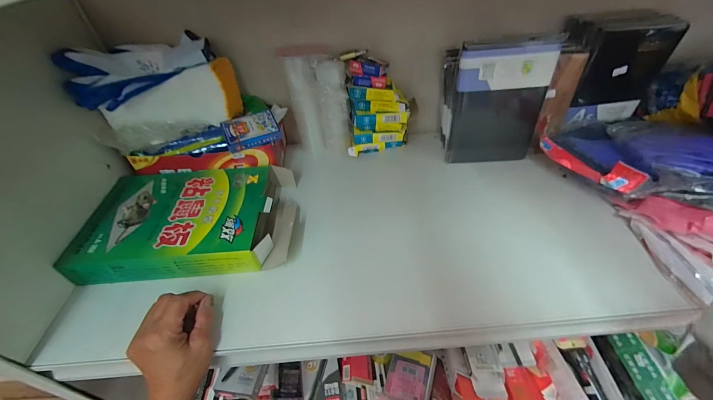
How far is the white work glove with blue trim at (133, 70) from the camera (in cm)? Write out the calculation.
Endpoints: (64, 82), (211, 60)
Physical span ≈ 23.5 cm
Apparent span = √((211 - 64)² + (82 - 60)²) = 149 px
Focal length ≈ 310 px
Distance = focal length · physical span / apparent span = 310 · 23.5 / 149 = 48.9 cm
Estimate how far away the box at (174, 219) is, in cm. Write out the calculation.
Endpoints: (64, 249), (291, 231)
Physical span ≈ 37.1 cm
Apparent span = √((291 - 64)² + (249 - 231)²) = 228 px
Distance = focal length · physical span / apparent span = 310 · 37.1 / 228 = 50.4 cm
